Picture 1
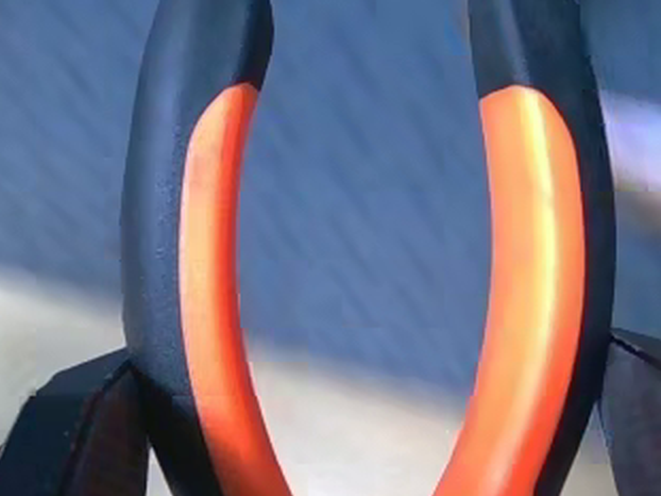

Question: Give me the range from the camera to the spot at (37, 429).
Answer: 7.4 centimetres.

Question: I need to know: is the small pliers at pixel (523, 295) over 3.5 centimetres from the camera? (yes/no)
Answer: Yes.

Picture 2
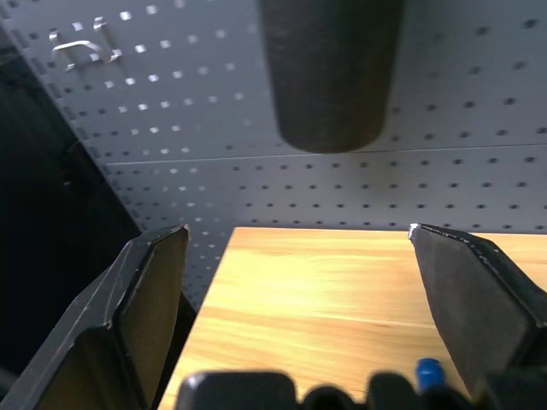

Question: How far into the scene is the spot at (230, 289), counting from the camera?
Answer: 34.9 centimetres.

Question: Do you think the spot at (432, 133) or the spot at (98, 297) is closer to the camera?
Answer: The spot at (98, 297).

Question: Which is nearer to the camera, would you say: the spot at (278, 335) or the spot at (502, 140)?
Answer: The spot at (502, 140).

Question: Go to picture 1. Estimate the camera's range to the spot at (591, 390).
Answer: 8.7 centimetres.

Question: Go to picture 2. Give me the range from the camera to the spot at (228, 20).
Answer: 24.6 centimetres.

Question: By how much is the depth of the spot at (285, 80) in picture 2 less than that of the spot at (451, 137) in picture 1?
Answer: 7.4 centimetres.

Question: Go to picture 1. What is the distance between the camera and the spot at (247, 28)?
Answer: 9.4 centimetres.

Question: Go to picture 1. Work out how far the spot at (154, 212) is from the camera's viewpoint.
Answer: 8.7 centimetres.

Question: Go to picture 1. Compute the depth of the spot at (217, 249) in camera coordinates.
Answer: 8.8 centimetres.

